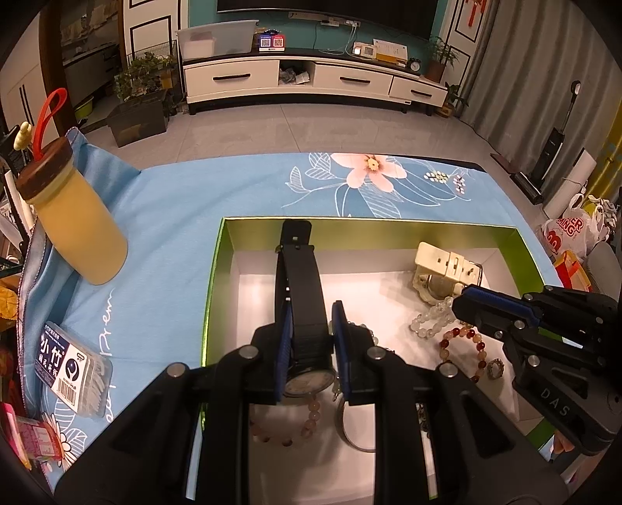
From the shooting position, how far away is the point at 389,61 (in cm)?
140.3

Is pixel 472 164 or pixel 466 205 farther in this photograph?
pixel 472 164

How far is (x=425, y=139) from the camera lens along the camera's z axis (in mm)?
1445

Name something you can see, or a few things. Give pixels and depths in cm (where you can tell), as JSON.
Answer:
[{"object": "black watch", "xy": [301, 280], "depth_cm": 12.3}, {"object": "yellow bottle", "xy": [74, 222]}, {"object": "white TV cabinet", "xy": [311, 80], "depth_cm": 133.3}, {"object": "green-walled box", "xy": [389, 227], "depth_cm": 16.0}]

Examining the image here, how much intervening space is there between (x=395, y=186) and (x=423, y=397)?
283 millimetres

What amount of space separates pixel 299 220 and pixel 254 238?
3.8 cm

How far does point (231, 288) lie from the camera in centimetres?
16.1

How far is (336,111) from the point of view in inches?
57.81

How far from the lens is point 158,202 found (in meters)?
0.24

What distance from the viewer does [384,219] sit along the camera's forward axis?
0.507 ft

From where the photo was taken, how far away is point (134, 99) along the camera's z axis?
100.5 centimetres

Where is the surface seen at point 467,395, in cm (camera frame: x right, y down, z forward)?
(4.8, 4.6, 5.1)

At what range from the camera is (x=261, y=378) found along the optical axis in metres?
0.07

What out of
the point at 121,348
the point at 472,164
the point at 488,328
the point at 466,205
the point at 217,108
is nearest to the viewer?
the point at 488,328

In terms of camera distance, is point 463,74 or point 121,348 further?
point 463,74

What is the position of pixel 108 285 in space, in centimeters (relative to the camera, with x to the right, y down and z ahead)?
(-20.0, 3.9, 17.0)

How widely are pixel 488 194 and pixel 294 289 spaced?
16.12 inches

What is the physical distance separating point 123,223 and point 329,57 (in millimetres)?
1579
